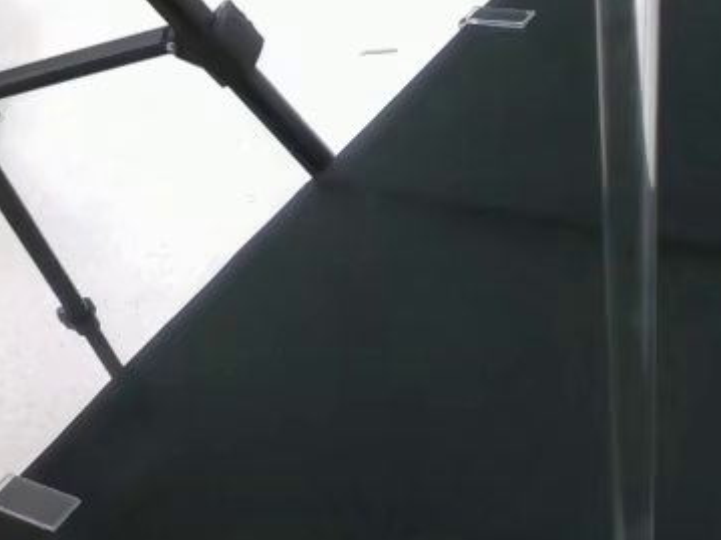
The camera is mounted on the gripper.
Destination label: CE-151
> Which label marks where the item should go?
CE-151
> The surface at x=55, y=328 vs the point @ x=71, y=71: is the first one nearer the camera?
nope
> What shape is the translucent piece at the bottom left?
Flat and roughly rectangular
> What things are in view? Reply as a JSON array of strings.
["large dark panel or surface", "black rods with joints", "clear vertical tube or strip", "small translucent rectangular pieces", "bright white background"]
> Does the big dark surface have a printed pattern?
No, it looks plain, with only a faint darker line running across it.
